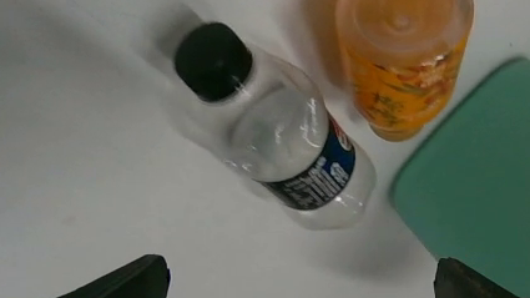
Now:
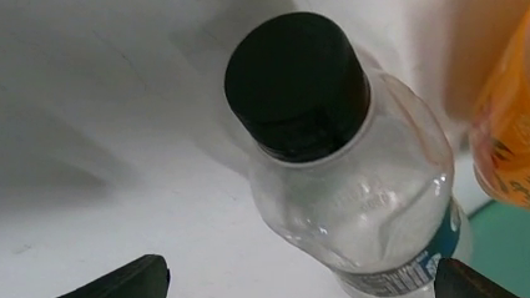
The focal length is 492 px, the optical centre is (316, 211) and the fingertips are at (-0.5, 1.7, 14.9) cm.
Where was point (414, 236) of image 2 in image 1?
[310, 144]
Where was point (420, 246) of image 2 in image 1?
[317, 151]
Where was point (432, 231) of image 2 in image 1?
[321, 140]
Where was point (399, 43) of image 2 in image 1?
[279, 39]
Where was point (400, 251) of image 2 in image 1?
[304, 155]
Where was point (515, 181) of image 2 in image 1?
[370, 105]
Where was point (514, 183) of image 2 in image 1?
[371, 108]
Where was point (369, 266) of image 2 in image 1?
[289, 169]
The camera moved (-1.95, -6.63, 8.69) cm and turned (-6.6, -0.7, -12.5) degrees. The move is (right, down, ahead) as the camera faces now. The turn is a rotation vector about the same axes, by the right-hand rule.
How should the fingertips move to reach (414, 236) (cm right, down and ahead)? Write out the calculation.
Same point in image 1: (310, 144)
Lens distortion: small
With the camera's turn undone = (310, 144) rotated by (6.6, 0.7, 12.5) degrees = (337, 86)
Shift in y = 86 - 236 = -150 px
Pixels from centre = 86 - 211 = -125 px
Depth = (focal length × move down - pixels from centre × move ahead) / shift = (492 × (-6.63) - (-125) × 8.69) / (-150) = (-3261.96 - (-1086.25)) / (-150) = -2175.71 / (-150) = 14.5 cm
Right of the camera = (x - centre x) × depth / focal length = (414 - 316) × 14.5 / 492 = 2.9 cm
Down from the camera = (y - centre y) × depth / focal length = (236 - 211) × 14.5 / 492 = 0.7 cm
From the fingertips = (right, down, depth) - fingertips = (2.9, 0.7, 14.5) - (-0.5, 1.7, 14.9) = (3.4, -1.0, -0.4) cm
If I closed now, would that point be between the fingertips? maybe
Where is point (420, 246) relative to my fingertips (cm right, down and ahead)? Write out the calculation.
Same point in image 1: (317, 151)
Lens distortion: small
With the camera's turn undone = (317, 151) rotated by (6.6, 0.7, 12.5) degrees = (343, 95)
Shift in y = 95 - 246 = -151 px
Pixels from centre = 95 - 211 = -116 px
Depth = (focal length × move down - pixels from centre × move ahead) / shift = (492 × (-6.63) - (-116) × 8.69) / (-151) = (-3261.96 - (-1008.04)) / (-151) = -2253.92 / (-151) = 14.9 cm
Right of the camera = (x - centre x) × depth / focal length = (420 - 316) × 14.9 / 492 = 3.1 cm
Down from the camera = (y - centre y) × depth / focal length = (246 - 211) × 14.9 / 492 = 1.1 cm
From the fingertips = (right, down, depth) - fingertips = (3.1, 1.1, 14.9) - (-0.5, 1.7, 14.9) = (3.6, -0.6, 0.0) cm
If I closed now, would that point be between the fingertips? maybe
